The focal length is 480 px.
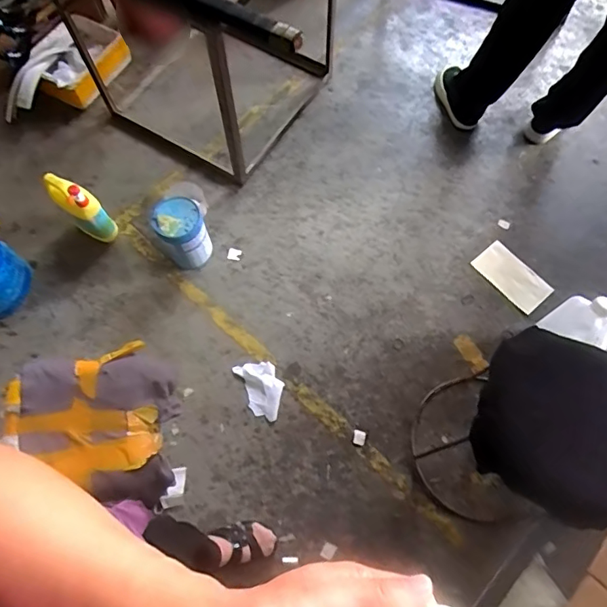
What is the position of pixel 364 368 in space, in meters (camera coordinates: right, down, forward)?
(0.162, 0.172, 1.279)

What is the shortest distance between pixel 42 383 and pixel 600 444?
97.8 cm

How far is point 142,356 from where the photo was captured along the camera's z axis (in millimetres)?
975

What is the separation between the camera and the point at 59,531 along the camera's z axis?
26.7 cm

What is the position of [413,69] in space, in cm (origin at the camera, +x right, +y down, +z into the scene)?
(36.8, -78.3, 162.2)

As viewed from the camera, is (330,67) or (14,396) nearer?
(14,396)

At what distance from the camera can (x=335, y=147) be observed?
4.811ft

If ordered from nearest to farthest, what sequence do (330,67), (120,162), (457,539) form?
1. (457,539)
2. (120,162)
3. (330,67)

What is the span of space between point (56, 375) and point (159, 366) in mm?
191

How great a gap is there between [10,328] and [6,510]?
1.15m

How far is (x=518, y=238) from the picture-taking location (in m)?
1.35

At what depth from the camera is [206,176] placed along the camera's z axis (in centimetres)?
143.9

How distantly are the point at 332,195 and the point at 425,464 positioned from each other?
790mm

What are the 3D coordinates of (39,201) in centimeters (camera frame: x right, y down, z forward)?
(-74.1, -28.5, 135.5)

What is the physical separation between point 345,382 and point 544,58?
4.077 ft

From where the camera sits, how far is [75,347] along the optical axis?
50.39 inches

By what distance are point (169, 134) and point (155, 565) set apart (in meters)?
1.42

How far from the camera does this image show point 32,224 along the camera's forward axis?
4.545 feet

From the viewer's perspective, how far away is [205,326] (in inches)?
51.37

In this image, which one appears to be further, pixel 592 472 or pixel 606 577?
pixel 606 577

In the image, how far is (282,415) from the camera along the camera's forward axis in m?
1.23

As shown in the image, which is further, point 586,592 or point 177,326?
point 177,326

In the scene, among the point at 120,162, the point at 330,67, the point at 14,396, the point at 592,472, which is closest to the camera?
the point at 592,472
